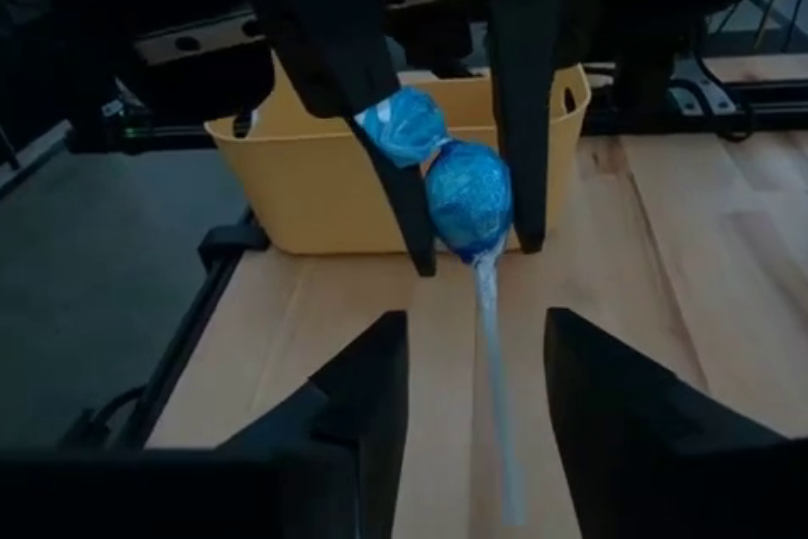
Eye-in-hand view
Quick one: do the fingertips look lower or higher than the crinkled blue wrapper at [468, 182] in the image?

lower

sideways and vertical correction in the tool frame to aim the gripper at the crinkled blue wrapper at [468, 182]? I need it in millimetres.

1 millimetre to the right and 26 millimetres up

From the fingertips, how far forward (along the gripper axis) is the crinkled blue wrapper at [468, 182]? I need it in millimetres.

16 millimetres

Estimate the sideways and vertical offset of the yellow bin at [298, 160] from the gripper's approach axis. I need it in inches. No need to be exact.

3 inches to the left; 1 inch down

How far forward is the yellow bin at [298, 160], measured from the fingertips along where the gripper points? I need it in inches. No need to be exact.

11 inches

